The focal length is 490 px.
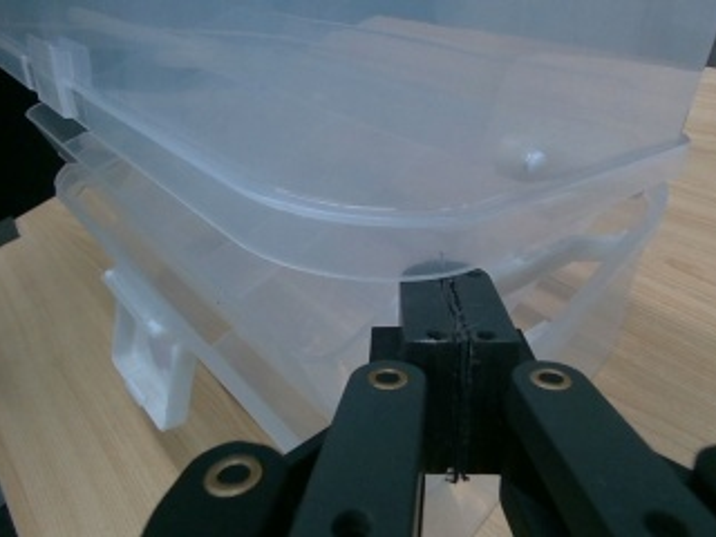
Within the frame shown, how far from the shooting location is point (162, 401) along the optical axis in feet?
0.765

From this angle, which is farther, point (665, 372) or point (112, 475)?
point (112, 475)

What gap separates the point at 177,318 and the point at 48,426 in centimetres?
17.0

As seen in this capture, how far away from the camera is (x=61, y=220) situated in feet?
1.642

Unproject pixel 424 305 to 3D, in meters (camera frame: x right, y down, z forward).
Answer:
(0.013, 0.007, 0.095)

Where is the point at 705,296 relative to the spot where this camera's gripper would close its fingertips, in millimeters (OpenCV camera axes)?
(179, 9, 148)

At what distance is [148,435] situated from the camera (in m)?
0.295

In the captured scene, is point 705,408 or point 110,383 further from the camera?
point 110,383

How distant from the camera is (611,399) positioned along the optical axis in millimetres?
234

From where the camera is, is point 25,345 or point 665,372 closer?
point 665,372

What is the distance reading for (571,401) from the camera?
0.066 meters

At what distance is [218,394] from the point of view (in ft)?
0.990

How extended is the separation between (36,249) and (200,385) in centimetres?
27.0

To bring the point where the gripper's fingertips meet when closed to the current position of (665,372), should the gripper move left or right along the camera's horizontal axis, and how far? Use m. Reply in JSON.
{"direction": "right", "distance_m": 0.139}

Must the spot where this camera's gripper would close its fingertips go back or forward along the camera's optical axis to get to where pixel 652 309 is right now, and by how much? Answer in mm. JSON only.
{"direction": "forward", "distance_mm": 151}

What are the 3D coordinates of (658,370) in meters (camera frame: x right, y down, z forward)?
(0.155, 0.053, 0.238)

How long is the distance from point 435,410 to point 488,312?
2.1 centimetres

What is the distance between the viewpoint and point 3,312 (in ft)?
1.364

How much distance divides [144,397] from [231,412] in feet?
0.187

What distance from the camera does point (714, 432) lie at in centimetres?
21.1

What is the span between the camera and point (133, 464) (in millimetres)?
284

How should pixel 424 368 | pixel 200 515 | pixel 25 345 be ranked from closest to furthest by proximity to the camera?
1. pixel 200 515
2. pixel 424 368
3. pixel 25 345

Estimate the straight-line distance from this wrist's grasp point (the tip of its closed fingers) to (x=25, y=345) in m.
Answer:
0.379

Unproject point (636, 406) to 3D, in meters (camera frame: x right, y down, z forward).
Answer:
(0.138, 0.068, 0.229)

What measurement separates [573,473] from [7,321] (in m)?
0.464

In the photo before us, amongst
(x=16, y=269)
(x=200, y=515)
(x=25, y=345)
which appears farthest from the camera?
(x=16, y=269)

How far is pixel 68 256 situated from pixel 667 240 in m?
0.478
